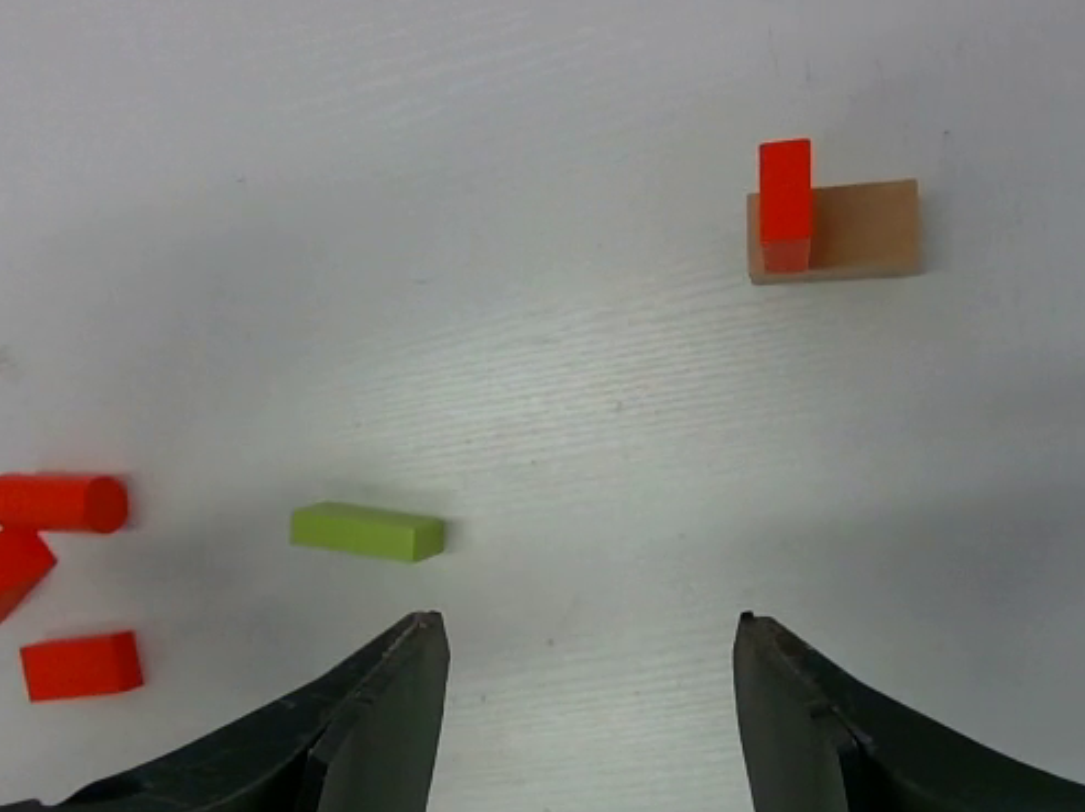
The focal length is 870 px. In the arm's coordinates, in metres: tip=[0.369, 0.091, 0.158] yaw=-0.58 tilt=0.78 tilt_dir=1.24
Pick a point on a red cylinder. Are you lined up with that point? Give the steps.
Red cylinder: pixel (34, 503)
Where the gripper would land if lowered vertically: (700, 523)
Error right in the image ≈ -0.264 m
Error up in the image ≈ 0.005 m
Image right, in the arm's axes = (cos(yaw), sin(yaw)) = (cos(-0.58), sin(-0.58)) = (0.836, -0.548)
Image up, in the arm's axes = (-sin(yaw), cos(yaw)) = (0.548, 0.836)
Move = error right × image right + error up × image up = -0.264 × (0.836, -0.548) + 0.005 × (0.548, 0.836) = (-0.218, 0.149) m
Goal = tip + move = (0.369, 0.091) + (-0.218, 0.149) = (0.151, 0.240) m
Distance to move = √((-0.218)² + 0.149²) = 0.264 m
Lined up (within 0.02 m)? 0.264 ≥ 0.02, so no
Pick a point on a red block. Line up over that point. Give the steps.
Red block: pixel (1, 569)
Where the gripper would land if lowered vertically: (700, 523)
Error right in the image ≈ -0.297 m
Error up in the image ≈ -0.025 m
Image right, in the arm's axes = (cos(yaw), sin(yaw)) = (cos(-0.58), sin(-0.58)) = (0.836, -0.548)
Image up, in the arm's axes = (-sin(yaw), cos(yaw)) = (0.548, 0.836)
Move = error right × image right + error up × image up = -0.297 × (0.836, -0.548) + (-0.025) × (0.548, 0.836) = (-0.262, 0.142) m
Goal = tip + move = (0.369, 0.091) + (-0.262, 0.142) = (0.107, 0.233) m
Distance to move = √((-0.262)² + 0.142²) = 0.298 m
Already lined up (within 0.02 m)? 0.298 ≥ 0.02, so no
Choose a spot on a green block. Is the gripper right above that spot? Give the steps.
Green block: pixel (332, 525)
Where the gripper would land if lowered vertically: (700, 523)
Error right in the image ≈ -0.130 m
Error up in the image ≈ -0.001 m
Image right, in the arm's axes = (cos(yaw), sin(yaw)) = (cos(-0.58), sin(-0.58)) = (0.836, -0.548)
Image up, in the arm's axes = (-sin(yaw), cos(yaw)) = (0.548, 0.836)
Move = error right × image right + error up × image up = -0.130 × (0.836, -0.548) + (-0.001) × (0.548, 0.836) = (-0.109, 0.070) m
Goal = tip + move = (0.369, 0.091) + (-0.109, 0.070) = (0.260, 0.161) m
Distance to move = √((-0.109)² + 0.070²) = 0.130 m
Lined up (within 0.02 m)? 0.130 ≥ 0.02, so no
